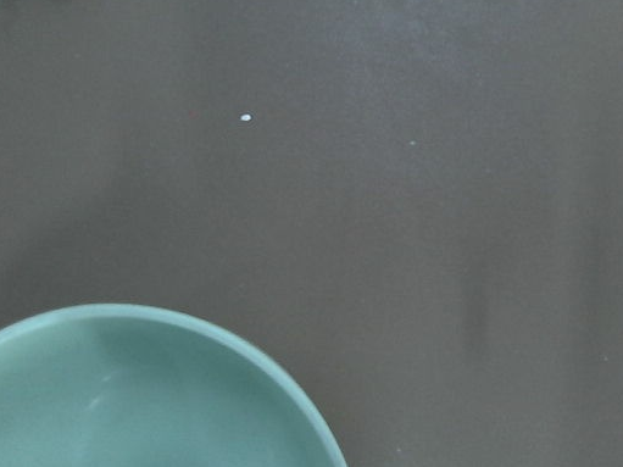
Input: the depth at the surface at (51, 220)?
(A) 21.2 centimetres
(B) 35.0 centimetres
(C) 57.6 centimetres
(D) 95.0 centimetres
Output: (A)
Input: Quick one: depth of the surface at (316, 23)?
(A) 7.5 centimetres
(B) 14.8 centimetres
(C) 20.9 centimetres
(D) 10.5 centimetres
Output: (C)
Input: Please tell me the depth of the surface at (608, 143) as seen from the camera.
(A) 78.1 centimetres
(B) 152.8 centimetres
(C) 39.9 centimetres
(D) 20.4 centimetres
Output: (D)
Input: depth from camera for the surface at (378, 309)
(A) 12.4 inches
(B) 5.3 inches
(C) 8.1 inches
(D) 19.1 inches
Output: (C)
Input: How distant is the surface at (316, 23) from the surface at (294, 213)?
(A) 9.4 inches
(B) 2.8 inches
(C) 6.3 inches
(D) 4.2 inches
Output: (B)
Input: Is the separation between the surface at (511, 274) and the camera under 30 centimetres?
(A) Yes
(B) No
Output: (A)
